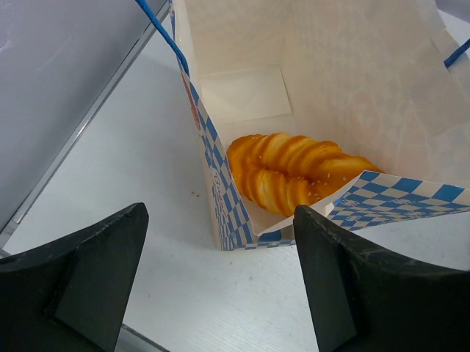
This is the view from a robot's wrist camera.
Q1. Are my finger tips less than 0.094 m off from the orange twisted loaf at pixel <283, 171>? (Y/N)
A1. N

